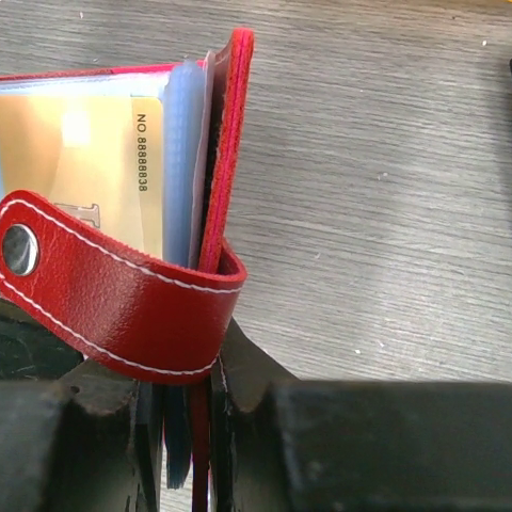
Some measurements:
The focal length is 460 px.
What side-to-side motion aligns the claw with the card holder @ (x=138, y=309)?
left 6 millimetres
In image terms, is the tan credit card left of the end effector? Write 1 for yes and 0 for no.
1
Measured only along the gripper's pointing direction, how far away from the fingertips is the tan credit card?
38 millimetres
